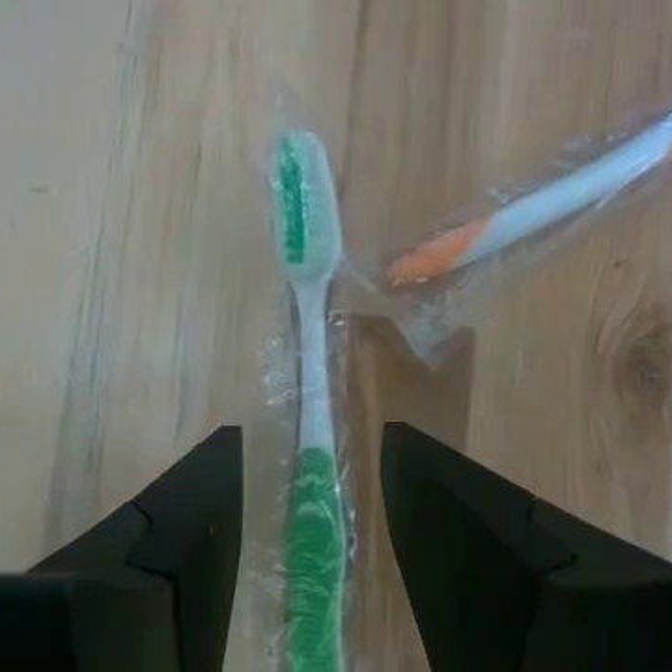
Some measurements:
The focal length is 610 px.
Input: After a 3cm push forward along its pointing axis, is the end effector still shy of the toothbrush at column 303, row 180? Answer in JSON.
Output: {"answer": true}
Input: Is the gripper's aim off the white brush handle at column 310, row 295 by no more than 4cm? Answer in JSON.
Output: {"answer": true}
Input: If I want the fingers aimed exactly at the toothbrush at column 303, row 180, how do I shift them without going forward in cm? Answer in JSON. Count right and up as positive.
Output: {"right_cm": -0.1, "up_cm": 4.3}
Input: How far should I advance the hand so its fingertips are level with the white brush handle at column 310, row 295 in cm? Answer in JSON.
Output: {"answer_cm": 3.1}
